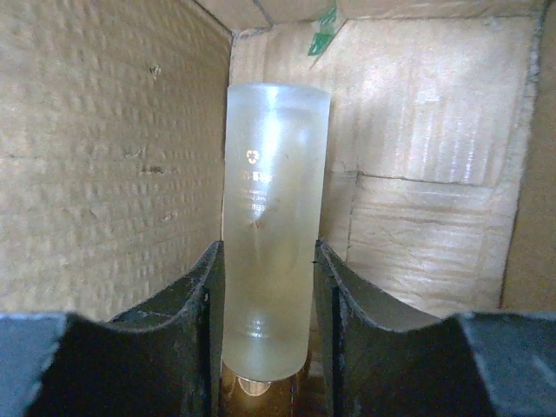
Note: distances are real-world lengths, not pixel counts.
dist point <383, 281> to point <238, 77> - 13.9 cm
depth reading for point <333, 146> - 18.4 cm
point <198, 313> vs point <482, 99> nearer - point <198, 313>
